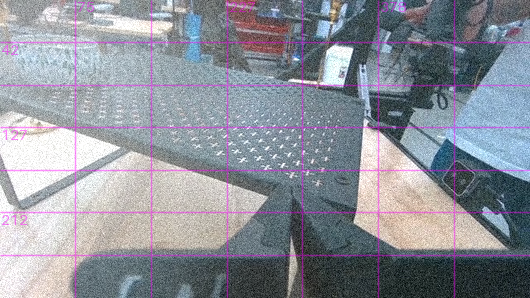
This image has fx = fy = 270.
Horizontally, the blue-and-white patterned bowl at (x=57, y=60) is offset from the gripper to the left.
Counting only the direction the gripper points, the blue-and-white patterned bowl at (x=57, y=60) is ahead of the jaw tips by 0.122 m.
